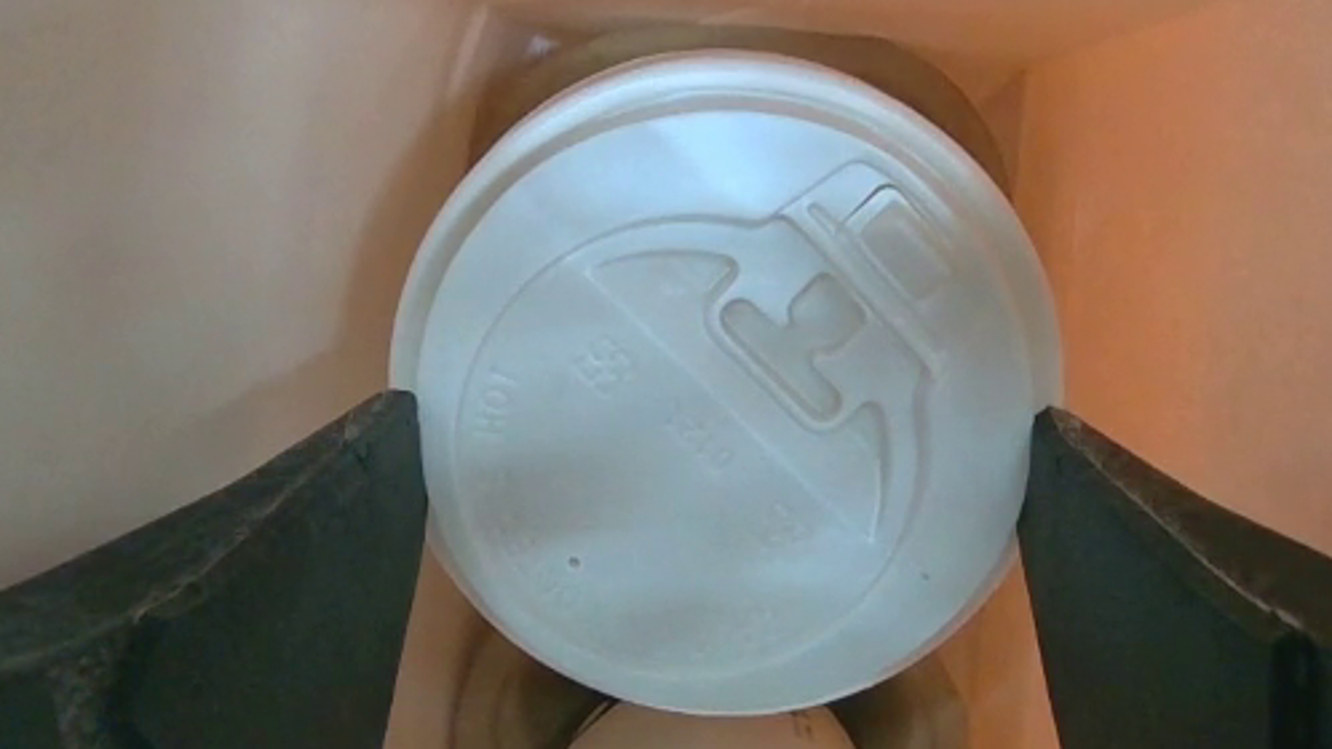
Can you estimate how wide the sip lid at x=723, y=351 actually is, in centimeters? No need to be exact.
About 8 centimeters
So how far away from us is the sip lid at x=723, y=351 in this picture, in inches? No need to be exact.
About 5 inches
